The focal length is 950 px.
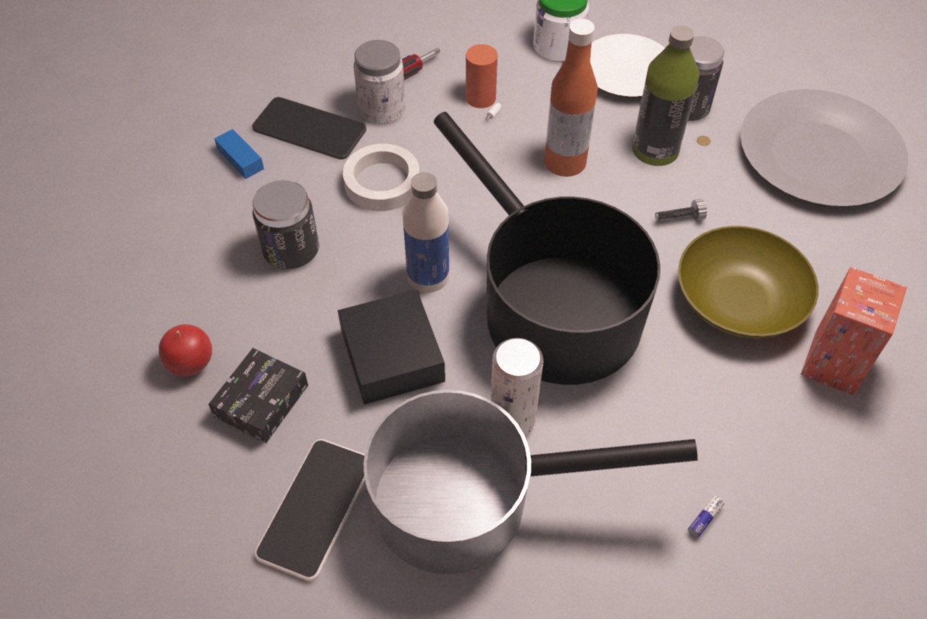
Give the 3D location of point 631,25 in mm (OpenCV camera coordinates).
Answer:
(270, -455, 1526)

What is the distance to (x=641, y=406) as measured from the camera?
3.666 ft

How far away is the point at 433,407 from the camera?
1040 mm

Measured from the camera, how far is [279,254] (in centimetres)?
120.5

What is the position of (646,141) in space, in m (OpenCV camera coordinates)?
(0.253, -0.232, 1.317)

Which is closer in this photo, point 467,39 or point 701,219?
point 701,219

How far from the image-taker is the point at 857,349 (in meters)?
1.06

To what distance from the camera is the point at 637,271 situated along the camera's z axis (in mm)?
1172

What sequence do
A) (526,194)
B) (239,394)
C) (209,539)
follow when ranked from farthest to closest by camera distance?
(526,194)
(239,394)
(209,539)

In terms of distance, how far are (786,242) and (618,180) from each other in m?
0.25

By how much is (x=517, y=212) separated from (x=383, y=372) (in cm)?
25.0

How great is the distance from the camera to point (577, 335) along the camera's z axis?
104.5cm

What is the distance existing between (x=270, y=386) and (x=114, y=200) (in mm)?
407

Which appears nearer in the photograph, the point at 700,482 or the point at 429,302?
the point at 700,482

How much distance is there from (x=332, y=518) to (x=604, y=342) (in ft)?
1.17

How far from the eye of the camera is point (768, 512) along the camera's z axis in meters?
1.04

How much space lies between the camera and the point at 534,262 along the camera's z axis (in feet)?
4.06
